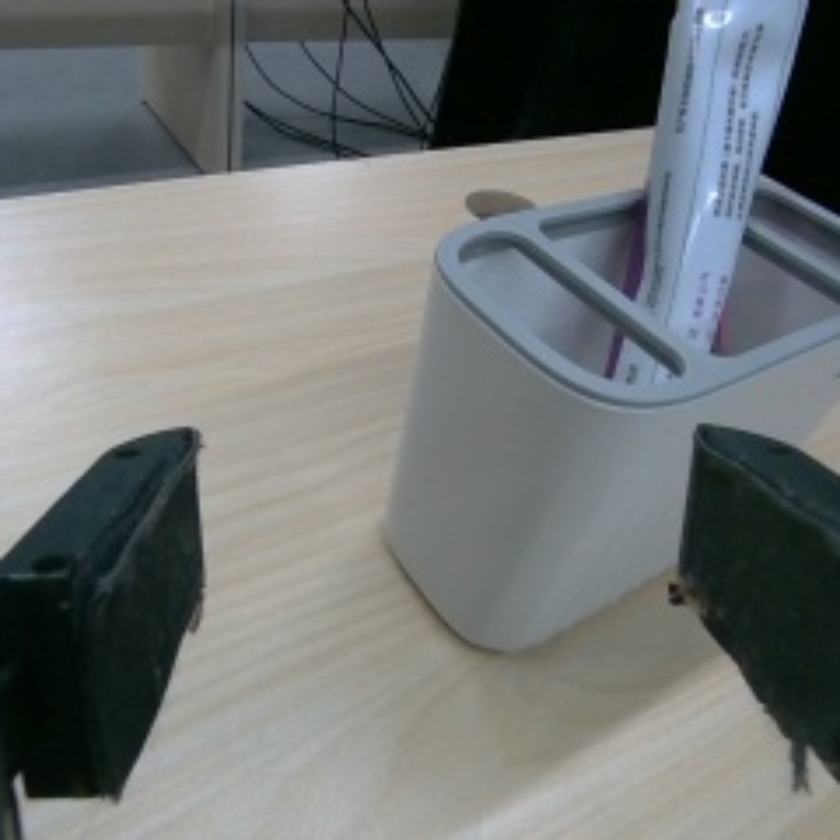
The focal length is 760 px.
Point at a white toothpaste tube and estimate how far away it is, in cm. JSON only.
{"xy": [733, 36], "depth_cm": 20.8}
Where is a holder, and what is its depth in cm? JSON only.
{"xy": [540, 460], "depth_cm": 17.7}
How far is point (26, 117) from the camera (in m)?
1.838
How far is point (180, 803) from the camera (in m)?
0.193
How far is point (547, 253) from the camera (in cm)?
20.2
